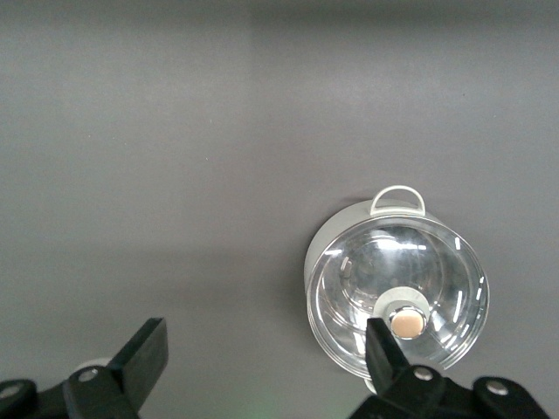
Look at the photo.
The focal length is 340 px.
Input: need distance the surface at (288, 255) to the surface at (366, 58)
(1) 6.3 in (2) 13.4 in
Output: (2) 13.4 in
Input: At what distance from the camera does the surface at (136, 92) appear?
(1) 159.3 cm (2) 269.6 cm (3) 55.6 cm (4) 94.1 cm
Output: (3) 55.6 cm
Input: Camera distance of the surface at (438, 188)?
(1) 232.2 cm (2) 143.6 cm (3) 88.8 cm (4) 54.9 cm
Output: (4) 54.9 cm
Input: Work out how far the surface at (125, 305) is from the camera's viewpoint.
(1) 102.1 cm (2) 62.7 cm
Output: (2) 62.7 cm
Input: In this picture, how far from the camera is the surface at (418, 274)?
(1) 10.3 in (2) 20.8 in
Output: (2) 20.8 in
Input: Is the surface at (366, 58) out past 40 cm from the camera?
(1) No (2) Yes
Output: (2) Yes
